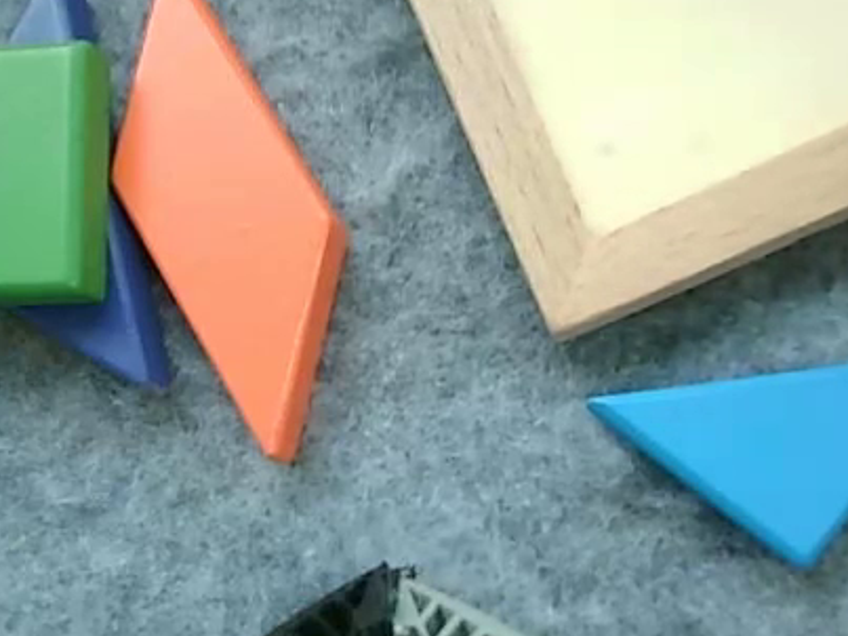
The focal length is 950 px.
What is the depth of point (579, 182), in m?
0.123
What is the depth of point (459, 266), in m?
0.130
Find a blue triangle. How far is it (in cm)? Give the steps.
Location: (794, 443)
Edge pixels: (781, 373), (807, 565)
Apparent size = √((807 − 781)² + (565 − 373)²) = 194 px
Actual size ≈ 2.3 cm
Distance from the camera = focal length × actual size / apparent size = 950 × 2.3 / 194 = 11.3 cm
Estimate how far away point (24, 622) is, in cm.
14.1
